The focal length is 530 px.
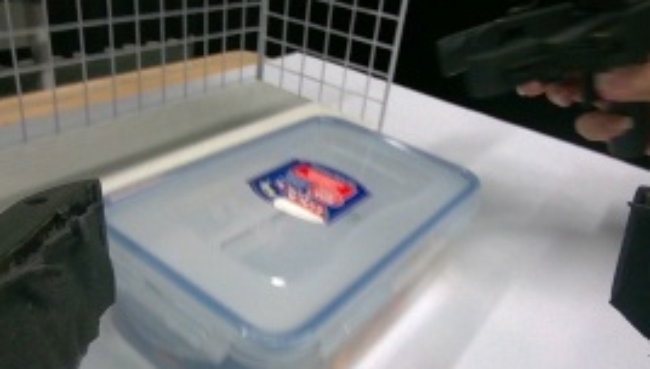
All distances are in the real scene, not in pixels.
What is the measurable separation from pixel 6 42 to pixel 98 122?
0.302 ft

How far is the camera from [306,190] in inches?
10.38

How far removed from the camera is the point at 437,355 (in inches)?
10.77

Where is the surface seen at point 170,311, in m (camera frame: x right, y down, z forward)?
(-0.059, 0.049, 0.200)

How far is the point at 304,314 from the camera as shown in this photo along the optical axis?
0.631 feet

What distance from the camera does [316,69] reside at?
2.222 ft

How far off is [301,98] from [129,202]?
318 mm

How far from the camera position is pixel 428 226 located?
25.5 cm

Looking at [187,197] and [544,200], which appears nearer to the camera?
[187,197]

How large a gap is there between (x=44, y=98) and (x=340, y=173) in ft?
0.994

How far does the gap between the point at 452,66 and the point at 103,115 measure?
286 mm

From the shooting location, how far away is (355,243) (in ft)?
0.768

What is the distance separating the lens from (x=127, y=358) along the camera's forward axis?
0.242 meters

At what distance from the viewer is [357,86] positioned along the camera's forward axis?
2.105 feet

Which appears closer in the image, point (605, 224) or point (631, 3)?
point (631, 3)

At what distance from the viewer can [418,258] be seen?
0.809 feet

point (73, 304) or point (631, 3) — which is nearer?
point (73, 304)

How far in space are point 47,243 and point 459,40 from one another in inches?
12.39

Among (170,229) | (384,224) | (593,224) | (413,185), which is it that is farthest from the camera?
(593,224)

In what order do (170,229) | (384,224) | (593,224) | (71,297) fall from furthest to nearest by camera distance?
(593,224) > (384,224) > (170,229) > (71,297)

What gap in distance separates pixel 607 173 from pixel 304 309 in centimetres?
42.3

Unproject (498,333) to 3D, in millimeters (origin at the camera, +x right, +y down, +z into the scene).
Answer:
(96, 83, 295)

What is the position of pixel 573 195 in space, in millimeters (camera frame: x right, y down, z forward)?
(214, 9, 457)
